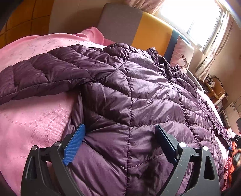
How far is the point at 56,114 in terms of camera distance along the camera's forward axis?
10.5 centimetres

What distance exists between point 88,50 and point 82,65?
81mm

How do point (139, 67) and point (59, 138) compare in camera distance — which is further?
point (139, 67)

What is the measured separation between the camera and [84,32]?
1.745 feet

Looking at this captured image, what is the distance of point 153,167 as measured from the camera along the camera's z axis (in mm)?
86

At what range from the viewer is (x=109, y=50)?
0.708 feet

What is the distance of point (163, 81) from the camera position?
0.734 ft

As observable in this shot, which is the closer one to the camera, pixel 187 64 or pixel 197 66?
pixel 187 64

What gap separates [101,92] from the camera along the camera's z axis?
0.437 ft

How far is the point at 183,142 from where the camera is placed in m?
0.068

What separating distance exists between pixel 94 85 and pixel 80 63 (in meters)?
0.052

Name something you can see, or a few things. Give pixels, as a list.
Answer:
- pink bedspread (30, 117)

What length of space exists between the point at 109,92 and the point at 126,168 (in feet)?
0.344

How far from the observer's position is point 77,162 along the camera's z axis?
0.252 ft

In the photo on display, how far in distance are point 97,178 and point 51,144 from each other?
65mm

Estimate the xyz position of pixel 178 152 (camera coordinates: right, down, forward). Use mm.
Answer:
(52, 46, 64)

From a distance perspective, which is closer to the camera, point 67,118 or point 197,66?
point 67,118

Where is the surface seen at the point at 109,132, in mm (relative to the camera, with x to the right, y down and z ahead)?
(-14, 37, 106)
